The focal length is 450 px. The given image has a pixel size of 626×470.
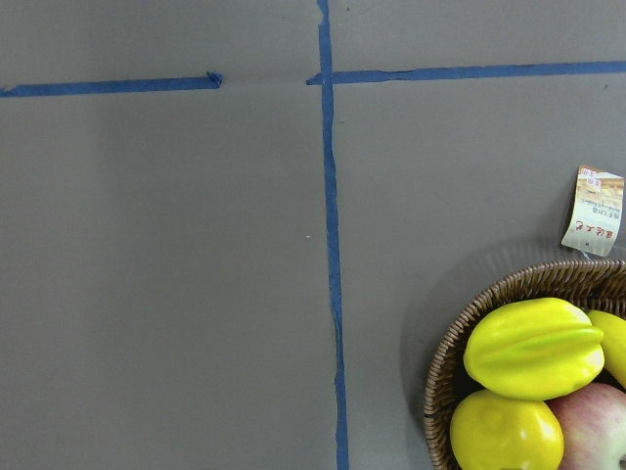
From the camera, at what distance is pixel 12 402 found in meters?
0.378

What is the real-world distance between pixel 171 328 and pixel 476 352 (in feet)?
0.805

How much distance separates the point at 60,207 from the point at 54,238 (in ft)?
0.087

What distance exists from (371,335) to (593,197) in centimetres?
22.4

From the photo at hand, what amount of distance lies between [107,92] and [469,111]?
0.306 m

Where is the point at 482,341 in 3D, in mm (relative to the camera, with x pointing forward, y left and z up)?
(335, -125, -80)

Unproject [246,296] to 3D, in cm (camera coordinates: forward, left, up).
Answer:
(38.4, 5.7, -5.3)

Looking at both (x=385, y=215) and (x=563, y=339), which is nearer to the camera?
(x=563, y=339)

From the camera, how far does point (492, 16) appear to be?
388 mm

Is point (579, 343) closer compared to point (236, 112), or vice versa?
point (579, 343)

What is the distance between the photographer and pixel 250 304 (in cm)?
38.4

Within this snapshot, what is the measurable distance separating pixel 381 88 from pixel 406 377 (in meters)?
0.248

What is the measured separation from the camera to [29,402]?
379mm

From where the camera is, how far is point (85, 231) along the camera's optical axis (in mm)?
378

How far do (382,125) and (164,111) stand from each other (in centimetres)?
18.4

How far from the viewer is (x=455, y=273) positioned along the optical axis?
0.389 m

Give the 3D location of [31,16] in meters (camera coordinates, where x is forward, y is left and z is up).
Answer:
(0.374, 0.235, 0.181)

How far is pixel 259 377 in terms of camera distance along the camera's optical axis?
38.5 cm

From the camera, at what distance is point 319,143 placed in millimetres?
384

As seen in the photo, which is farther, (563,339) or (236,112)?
(236,112)

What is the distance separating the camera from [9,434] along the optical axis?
14.89 inches
